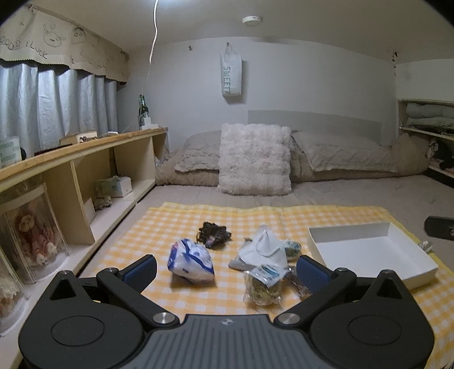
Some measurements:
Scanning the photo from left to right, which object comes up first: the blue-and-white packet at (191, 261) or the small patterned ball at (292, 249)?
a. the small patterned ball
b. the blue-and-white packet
b.

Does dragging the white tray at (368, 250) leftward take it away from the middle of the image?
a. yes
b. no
b.

